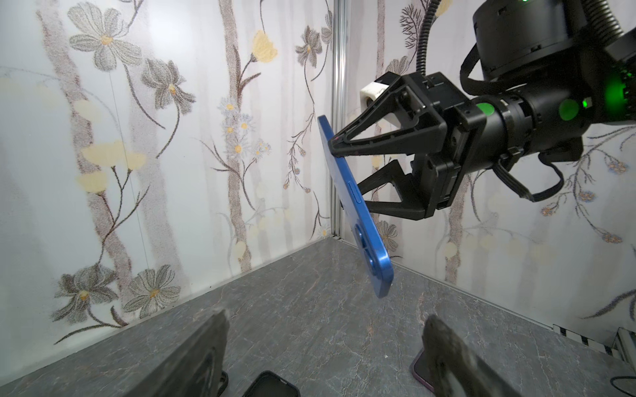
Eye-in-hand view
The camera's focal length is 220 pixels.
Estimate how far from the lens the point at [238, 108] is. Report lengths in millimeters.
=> 589
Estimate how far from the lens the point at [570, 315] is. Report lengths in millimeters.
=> 487
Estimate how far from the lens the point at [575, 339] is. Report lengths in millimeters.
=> 436
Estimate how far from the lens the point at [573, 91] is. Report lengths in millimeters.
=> 167
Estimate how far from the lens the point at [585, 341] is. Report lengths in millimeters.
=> 441
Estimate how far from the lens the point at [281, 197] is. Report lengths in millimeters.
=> 732
